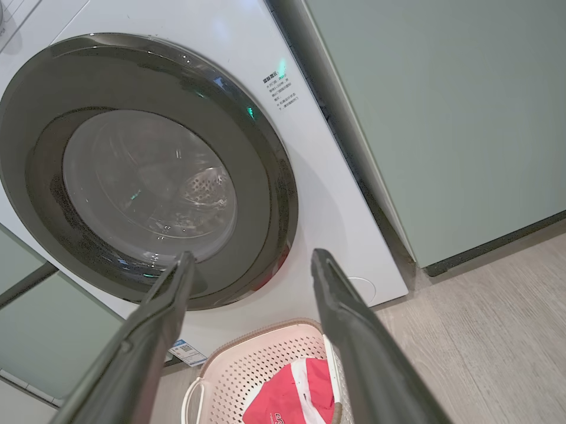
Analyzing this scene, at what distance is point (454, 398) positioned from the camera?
48.6 centimetres

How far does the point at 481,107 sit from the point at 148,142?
0.50m

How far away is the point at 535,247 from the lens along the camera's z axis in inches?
24.32

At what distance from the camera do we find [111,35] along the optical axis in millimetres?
313

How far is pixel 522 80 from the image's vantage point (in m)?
0.42

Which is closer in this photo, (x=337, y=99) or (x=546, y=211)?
(x=337, y=99)

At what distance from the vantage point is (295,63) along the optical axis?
377mm

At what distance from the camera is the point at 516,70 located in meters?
0.41

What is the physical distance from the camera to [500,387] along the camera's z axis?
468 millimetres

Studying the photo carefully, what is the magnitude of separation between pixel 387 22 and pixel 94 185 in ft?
1.70

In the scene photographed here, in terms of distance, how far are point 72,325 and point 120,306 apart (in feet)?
0.57

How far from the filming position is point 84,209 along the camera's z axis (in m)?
0.49

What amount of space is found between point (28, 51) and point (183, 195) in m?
0.30

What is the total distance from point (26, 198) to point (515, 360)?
33.14 inches

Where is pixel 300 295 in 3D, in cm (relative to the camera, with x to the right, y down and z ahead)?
(3.7, 17.9, 62.3)

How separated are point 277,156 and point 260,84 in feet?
0.33

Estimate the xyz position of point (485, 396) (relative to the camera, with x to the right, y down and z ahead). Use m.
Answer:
(0.315, 0.288, 0.470)

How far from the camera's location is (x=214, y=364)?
1.953ft

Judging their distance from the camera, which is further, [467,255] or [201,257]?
[467,255]

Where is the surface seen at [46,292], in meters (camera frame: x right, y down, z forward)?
(-0.535, 0.185, 0.589)

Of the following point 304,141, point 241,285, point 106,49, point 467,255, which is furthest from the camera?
point 467,255

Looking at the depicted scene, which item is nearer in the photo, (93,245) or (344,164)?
(344,164)

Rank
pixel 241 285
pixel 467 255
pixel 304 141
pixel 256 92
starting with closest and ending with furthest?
pixel 256 92 < pixel 304 141 < pixel 241 285 < pixel 467 255
